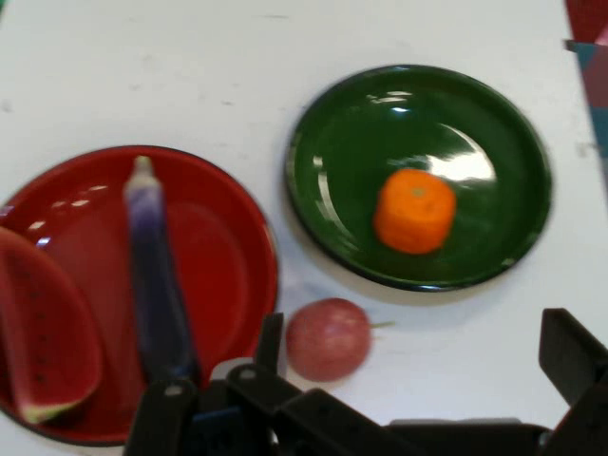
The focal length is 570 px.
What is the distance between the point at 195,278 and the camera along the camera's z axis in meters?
0.47

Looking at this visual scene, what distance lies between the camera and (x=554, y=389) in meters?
0.43

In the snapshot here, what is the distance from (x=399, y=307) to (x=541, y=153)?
18.3 cm

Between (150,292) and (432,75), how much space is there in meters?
0.32

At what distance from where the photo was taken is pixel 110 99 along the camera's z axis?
0.57 metres

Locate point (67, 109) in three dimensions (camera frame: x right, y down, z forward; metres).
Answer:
(-0.230, -0.115, 0.564)

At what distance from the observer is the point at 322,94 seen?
1.740 feet

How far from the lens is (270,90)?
57.1 centimetres

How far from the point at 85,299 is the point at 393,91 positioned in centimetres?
33.2

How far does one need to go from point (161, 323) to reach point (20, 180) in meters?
0.21

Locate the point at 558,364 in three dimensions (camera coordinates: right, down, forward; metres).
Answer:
(0.069, 0.038, 0.159)

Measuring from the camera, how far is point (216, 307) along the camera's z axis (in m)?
0.46

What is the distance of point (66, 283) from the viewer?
0.45 meters

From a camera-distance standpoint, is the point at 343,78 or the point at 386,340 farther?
the point at 343,78

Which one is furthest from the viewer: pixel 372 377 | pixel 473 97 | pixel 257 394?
pixel 473 97

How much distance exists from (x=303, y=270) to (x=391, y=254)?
75 mm

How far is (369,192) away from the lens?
511 millimetres

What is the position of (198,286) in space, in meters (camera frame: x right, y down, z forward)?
(-0.087, 0.048, 0.471)

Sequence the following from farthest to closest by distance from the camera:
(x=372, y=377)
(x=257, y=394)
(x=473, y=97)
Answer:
(x=473, y=97), (x=372, y=377), (x=257, y=394)

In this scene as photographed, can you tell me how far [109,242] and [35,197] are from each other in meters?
0.07

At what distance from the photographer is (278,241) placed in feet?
1.62

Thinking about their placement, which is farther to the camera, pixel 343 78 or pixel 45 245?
pixel 343 78
